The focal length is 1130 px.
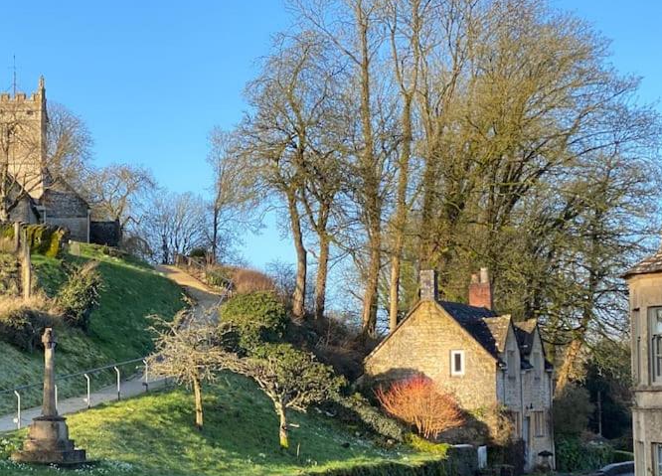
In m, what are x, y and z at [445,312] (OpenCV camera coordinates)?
(4.92, 3.19, 48.64)

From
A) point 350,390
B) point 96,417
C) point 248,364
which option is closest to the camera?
point 96,417

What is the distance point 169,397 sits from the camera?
37.1 m

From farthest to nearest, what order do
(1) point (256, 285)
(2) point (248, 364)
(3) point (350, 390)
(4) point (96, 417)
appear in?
(1) point (256, 285) > (3) point (350, 390) > (2) point (248, 364) > (4) point (96, 417)

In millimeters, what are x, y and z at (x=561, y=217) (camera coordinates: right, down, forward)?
(10242, -933, 50608)

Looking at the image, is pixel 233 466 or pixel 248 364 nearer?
pixel 233 466

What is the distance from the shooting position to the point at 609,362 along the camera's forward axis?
49956 millimetres

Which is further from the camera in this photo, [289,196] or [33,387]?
[289,196]

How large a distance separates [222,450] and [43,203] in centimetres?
4673

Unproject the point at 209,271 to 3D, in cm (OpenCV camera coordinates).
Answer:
(-730, 203, 6754)

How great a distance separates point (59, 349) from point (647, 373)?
2314 cm

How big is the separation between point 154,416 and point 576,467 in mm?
26707

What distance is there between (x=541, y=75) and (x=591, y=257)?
8.40 m

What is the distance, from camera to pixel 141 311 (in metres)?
51.5

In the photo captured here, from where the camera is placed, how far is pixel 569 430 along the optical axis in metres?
57.0

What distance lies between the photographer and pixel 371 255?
171 ft

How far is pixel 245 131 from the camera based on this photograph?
51.5m

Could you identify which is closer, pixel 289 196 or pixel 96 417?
pixel 96 417

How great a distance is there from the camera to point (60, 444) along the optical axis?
2680 cm

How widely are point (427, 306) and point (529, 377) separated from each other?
20.5 ft

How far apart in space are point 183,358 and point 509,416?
1748 centimetres

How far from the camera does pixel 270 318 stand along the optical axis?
1827 inches

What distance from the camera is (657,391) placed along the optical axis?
76.7 ft
